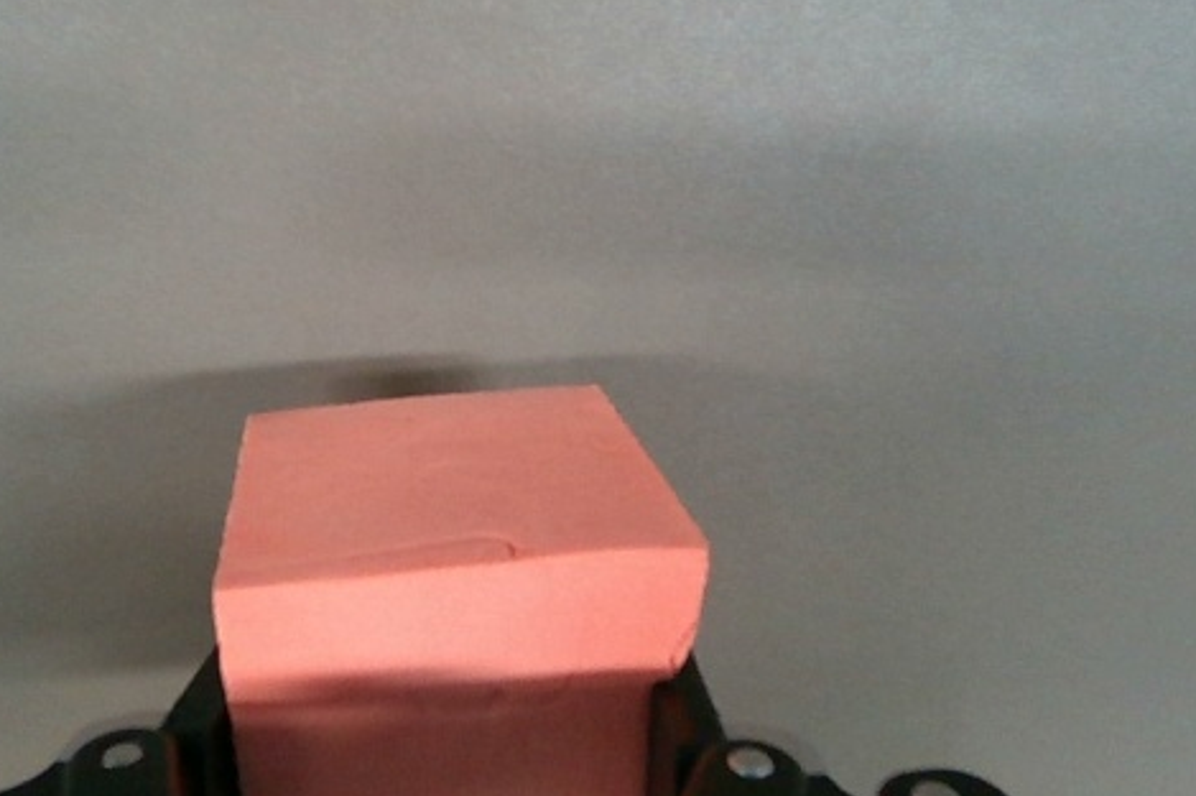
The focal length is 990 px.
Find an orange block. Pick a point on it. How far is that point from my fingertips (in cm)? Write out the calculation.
Where the fingertips would meet: at (458, 696), depth: about 16.4 cm
Orange block: at (457, 590), depth: about 12.3 cm
Ahead = object depth - fingertip depth = 12.3 - 16.4 = -4.1 cm
Right of the fingertips: about 0.3 cm
Down from the fingertips: about -2.9 cm
Distance = sqrt(ahead^2 + right^2 + down^2) = sqrt((-4.1)^2 + 0.3^2 + (-2.9)^2) = 5.0 cm
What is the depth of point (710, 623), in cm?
24.3
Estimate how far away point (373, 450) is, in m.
0.154
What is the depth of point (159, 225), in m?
0.194
